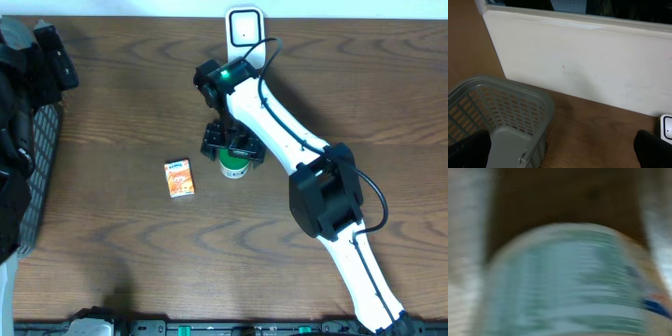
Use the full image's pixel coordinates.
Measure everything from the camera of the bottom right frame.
Q1. Point column 619, row 192 from point column 550, row 287, distance in centimetres? Roughly is fine.
A1. 4

Q2. I'd like the distance from the camera to the bottle at column 579, row 322. Answer in centimetres. Roughly is fine.
A2. 6

Q3. I'd like the distance from the camera to point column 529, row 184. Answer in centimetres. Roughly is fine.
A3. 9

Q4. For point column 619, row 192 and point column 550, row 287, how much farther from the camera is the first in centimetres? Roughly is fine.
A4. 2

Q5. Point column 572, row 286 nearer to the lens than point column 661, row 252?
A5. Yes.

Q6. How long would a straight line from the bottle at column 579, row 322 to point column 497, row 275 be in centimetres? Roughly is fine.
A6. 4

Q7. Would point column 497, row 275 be more than 18 cm from the camera in this shot?
A7. No.

